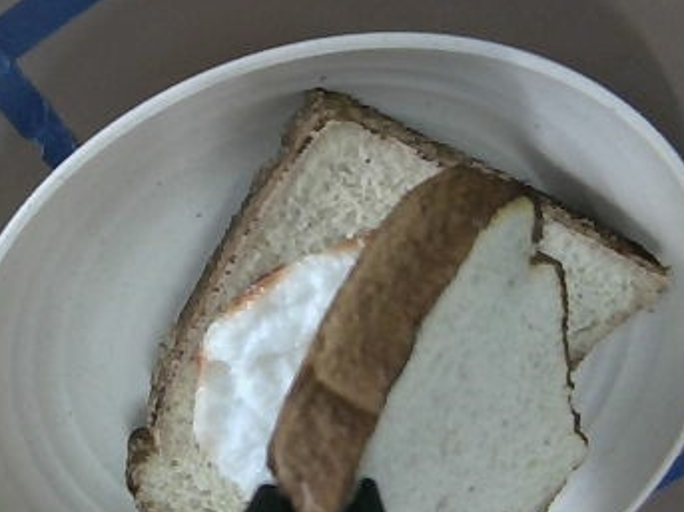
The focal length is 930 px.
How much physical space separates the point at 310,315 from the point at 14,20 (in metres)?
0.095

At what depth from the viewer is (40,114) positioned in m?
0.208

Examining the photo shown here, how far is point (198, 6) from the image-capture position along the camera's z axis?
203mm

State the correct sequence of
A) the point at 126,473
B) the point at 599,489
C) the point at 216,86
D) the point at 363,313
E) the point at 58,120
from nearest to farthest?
the point at 363,313
the point at 216,86
the point at 58,120
the point at 126,473
the point at 599,489

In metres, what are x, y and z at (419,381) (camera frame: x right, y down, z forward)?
(0.013, 0.021, 0.161)

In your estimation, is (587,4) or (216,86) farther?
(587,4)

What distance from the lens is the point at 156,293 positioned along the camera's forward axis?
236 millimetres

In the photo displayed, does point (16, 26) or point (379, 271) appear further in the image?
point (16, 26)

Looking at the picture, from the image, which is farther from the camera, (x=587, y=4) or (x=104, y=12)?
(x=587, y=4)

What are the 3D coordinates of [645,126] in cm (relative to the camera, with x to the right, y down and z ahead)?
(6.7, -2.9, 21.3)

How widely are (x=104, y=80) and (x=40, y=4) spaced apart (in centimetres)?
2.2

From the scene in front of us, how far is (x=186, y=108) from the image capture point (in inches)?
7.50

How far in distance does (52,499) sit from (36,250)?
0.267 ft

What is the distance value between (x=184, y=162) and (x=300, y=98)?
0.031 metres

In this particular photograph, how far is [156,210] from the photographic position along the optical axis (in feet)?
0.722

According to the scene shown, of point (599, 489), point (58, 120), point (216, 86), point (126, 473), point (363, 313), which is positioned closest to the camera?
point (363, 313)

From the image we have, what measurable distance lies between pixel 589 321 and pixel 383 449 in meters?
0.111

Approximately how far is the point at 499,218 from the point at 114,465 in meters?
0.146

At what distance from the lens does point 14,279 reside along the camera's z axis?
20.5cm

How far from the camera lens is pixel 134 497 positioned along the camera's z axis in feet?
0.817

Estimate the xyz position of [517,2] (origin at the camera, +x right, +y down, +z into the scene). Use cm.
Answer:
(4.1, -6.0, 22.1)

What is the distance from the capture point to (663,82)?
0.242 m

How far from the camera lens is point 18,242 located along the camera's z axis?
195 mm
